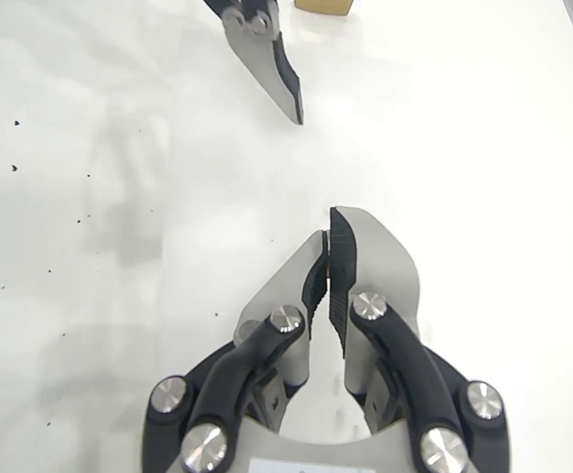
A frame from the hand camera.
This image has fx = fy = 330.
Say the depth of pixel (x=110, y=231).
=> Maybe 6.8 inches.
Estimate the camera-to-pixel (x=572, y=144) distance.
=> The depth is 11.0 inches.
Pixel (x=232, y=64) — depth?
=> It's 8.6 inches away.
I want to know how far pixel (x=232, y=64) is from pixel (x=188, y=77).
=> Just about 1.3 inches.
